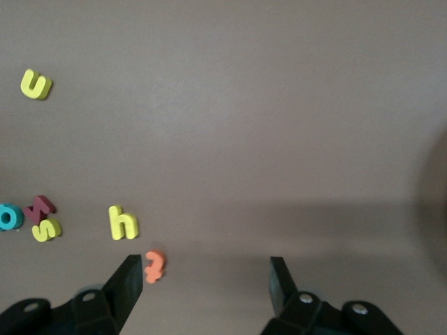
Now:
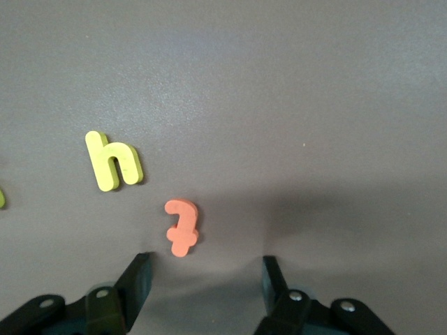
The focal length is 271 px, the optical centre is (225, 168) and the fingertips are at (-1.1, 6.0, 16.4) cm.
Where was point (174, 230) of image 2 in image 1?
[149, 268]
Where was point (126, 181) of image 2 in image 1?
[127, 236]
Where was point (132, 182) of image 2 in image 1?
[130, 238]
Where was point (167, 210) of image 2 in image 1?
[146, 257]
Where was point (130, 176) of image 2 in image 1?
[130, 234]
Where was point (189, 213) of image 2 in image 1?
[159, 260]
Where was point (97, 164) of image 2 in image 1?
[113, 224]
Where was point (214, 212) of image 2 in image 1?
[174, 260]
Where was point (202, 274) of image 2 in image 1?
[162, 294]
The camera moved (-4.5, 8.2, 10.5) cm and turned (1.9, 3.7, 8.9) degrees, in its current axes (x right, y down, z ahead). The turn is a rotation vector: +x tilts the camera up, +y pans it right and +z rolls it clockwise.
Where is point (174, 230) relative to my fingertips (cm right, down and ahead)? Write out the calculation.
Match in image 1: (149, 268)
Lens distortion: small
With the camera's turn undone = (149, 268) rotated by (-1.9, -3.7, -8.9) degrees = (146, 293)
Disparity in y = 293 - 230 = 63 px
Pixels from centre = 293 - 168 = 125 px
Depth = (focal length * move down - pixels from centre * move ahead) / disparity = (271 * 8.2 - 125 * 10.5) / 63 = (2222.2 - 1312.5) / 63 = 909.7 / 63 = 14.4 cm
Right of the camera = (x - centre x) * depth / focal length = (174 - 225) * 14.4 / 271 = -2.7 cm
Down from the camera = (y - centre y) * depth / focal length = (230 - 168) * 14.4 / 271 = 3.3 cm
From the fingertips = (right, down, depth) - fingertips = (-2.7, 3.3, 14.4) - (-1.1, 6.0, 16.4) = (-1.6, -2.7, -2.0) cm
Between the fingers? no
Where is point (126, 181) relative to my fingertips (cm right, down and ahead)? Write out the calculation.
Match in image 1: (127, 236)
Lens distortion: small
With the camera's turn undone = (127, 236) rotated by (-1.9, -3.7, -8.9) degrees = (119, 264)
Disparity in y = 264 - 181 = 83 px
Pixels from centre = 264 - 168 = 96 px
Depth = (focal length * move down - pixels from centre * move ahead) / disparity = (271 * 8.2 - 96 * 10.5) / 83 = (2222.2 - 1008) / 83 = 1214.2 / 83 = 14.6 cm
Right of the camera = (x - centre x) * depth / focal length = (126 - 225) * 14.6 / 271 = -5.3 cm
Down from the camera = (y - centre y) * depth / focal length = (181 - 168) * 14.6 / 271 = 0.7 cm
From the fingertips = (right, down, depth) - fingertips = (-5.3, 0.7, 14.6) - (-1.1, 6.0, 16.4) = (-4.2, -5.3, -1.8) cm
Between the fingers? no
